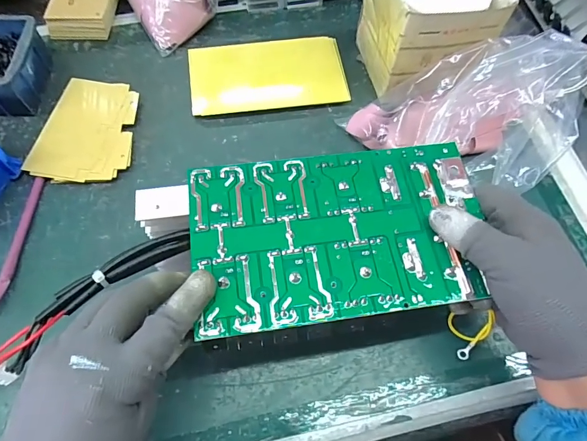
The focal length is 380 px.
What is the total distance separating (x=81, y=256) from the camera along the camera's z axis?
341 mm

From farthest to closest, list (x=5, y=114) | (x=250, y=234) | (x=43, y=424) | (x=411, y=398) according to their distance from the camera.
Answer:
(x=5, y=114)
(x=411, y=398)
(x=250, y=234)
(x=43, y=424)

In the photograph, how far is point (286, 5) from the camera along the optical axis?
19.26 inches

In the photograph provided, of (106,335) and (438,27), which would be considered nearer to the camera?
(106,335)

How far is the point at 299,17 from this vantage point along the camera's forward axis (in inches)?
19.22

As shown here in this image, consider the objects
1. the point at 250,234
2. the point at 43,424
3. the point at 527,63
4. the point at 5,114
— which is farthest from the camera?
the point at 5,114

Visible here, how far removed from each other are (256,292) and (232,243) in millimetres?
38

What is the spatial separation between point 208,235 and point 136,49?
0.319 meters

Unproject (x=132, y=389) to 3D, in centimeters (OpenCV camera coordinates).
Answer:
(-8.4, 8.8, 19.7)

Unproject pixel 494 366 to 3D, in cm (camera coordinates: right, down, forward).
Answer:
(16.2, 11.8, 30.6)

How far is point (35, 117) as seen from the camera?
415 millimetres

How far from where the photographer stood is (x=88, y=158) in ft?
1.233

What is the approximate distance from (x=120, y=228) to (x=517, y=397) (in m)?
0.367

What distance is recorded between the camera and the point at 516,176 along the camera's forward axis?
1.169 feet

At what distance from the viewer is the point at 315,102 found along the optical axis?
428 millimetres

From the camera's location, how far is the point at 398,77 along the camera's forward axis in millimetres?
393

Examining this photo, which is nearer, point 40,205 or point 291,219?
point 291,219

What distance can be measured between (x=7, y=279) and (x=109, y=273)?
13.6 centimetres

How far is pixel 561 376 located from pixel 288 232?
0.190 m

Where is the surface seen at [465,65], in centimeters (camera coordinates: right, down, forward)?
(16.0, -14.3, 35.2)

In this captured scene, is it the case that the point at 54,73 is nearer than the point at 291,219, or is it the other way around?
the point at 291,219

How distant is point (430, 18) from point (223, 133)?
0.226 m

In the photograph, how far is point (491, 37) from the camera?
0.357m
